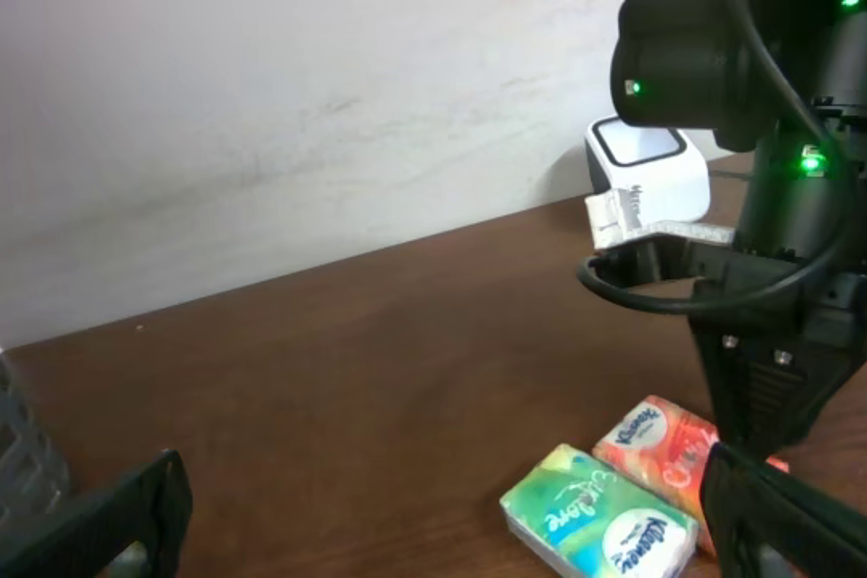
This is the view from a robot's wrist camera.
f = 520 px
The lateral offset of the orange tissue pack from the gripper fingertips is 0.11 meters to the right.
For the fingertips to be even with the orange tissue pack, the arm must advance 0.13 meters.
